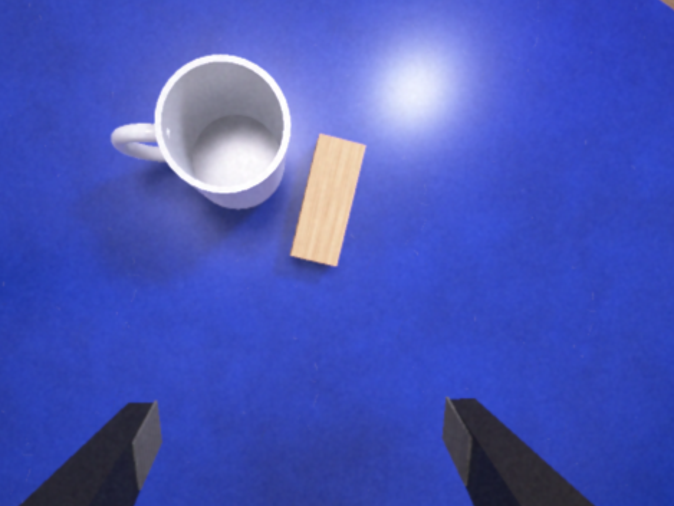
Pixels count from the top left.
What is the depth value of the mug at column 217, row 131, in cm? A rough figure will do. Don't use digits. thirty-six centimetres
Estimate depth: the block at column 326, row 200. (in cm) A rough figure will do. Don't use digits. thirty-five centimetres
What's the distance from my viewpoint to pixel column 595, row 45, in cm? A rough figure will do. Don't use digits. forty-one centimetres
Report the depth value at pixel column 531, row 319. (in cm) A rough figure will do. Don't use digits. forty centimetres
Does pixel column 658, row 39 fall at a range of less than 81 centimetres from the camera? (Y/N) Y
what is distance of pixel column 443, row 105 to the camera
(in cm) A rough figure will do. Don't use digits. thirty-nine centimetres
